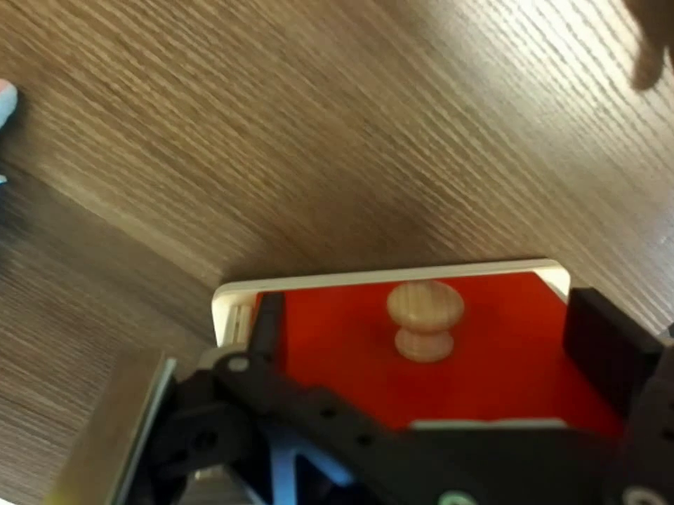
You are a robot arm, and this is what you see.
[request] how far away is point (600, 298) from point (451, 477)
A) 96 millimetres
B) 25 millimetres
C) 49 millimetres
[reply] A) 96 millimetres
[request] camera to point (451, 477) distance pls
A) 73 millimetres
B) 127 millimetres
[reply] A) 73 millimetres
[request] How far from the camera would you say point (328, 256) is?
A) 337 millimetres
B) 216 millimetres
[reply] B) 216 millimetres
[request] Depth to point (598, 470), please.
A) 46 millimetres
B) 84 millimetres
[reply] B) 84 millimetres
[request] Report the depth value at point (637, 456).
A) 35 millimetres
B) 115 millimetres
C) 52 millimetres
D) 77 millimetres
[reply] D) 77 millimetres
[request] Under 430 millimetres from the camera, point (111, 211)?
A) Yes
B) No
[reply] A) Yes
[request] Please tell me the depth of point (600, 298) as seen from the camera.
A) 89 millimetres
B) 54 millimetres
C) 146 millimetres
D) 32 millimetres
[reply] C) 146 millimetres
